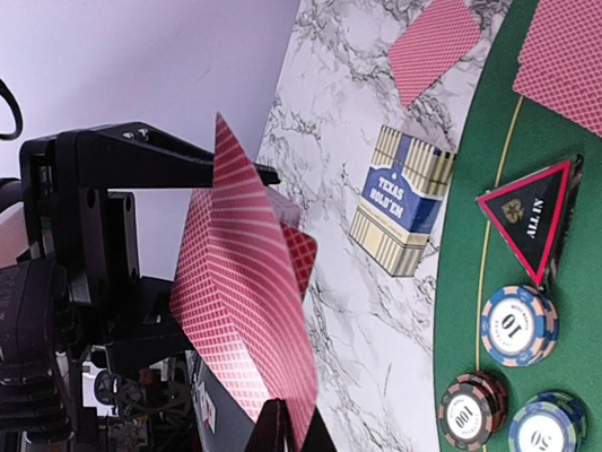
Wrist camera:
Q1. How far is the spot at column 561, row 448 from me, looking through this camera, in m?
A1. around 0.13 m

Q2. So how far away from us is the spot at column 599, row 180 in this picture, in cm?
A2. around 14 cm

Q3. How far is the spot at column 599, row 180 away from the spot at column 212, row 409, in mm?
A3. around 781 mm

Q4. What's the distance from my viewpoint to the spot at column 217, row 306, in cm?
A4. around 13 cm

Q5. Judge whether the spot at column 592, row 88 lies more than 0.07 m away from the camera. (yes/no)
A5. yes

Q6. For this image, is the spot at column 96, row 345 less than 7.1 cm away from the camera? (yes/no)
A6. no

